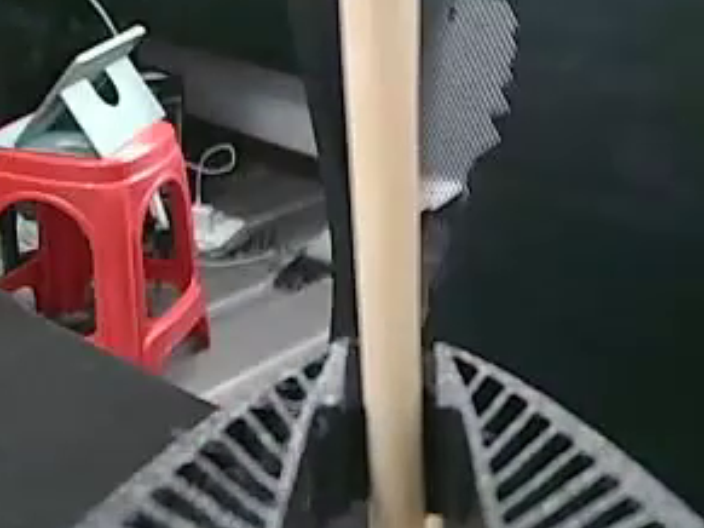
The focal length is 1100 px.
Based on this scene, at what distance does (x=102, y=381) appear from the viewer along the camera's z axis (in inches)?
22.17

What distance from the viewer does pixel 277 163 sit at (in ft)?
8.015

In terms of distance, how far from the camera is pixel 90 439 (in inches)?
20.54

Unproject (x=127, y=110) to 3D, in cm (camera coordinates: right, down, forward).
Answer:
(-32.0, -22.1, 160.4)

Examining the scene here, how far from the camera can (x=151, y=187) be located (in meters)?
1.529

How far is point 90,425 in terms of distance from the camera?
0.531m

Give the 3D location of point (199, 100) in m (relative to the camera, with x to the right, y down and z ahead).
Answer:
(-0.337, -0.364, 2.469)

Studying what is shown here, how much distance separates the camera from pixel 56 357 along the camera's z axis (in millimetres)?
581

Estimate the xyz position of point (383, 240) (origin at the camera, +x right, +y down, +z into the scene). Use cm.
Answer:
(0.4, -0.3, 12.4)

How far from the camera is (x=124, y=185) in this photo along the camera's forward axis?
57.51 inches

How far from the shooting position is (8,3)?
169.8 cm

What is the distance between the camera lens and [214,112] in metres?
2.469

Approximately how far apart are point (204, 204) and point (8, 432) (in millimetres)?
1700
